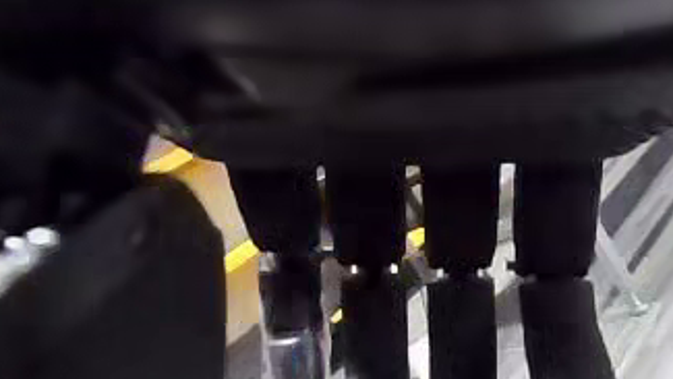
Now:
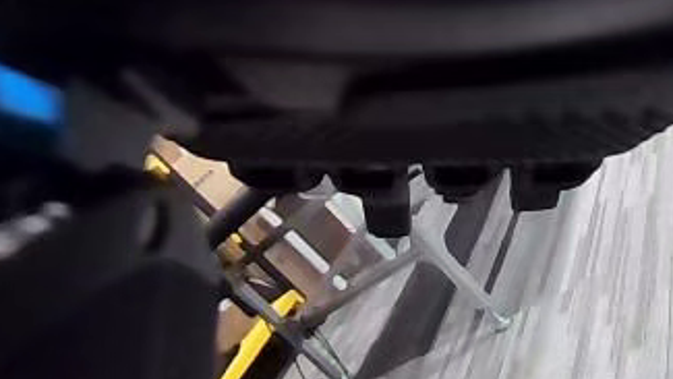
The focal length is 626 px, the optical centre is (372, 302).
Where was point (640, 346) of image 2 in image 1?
out of view
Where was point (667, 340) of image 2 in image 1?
out of view
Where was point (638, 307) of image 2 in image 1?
out of view
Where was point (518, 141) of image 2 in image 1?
on the gripper
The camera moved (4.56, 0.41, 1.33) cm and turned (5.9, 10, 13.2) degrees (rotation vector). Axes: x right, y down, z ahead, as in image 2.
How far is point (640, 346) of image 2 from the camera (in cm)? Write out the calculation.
Same point in image 1: out of view, so can't triangulate
Depth by eye ≈ 117.0 cm
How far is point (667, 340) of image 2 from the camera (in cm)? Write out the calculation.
Same point in image 1: out of view, so can't triangulate
Depth by eye ≈ 112.6 cm
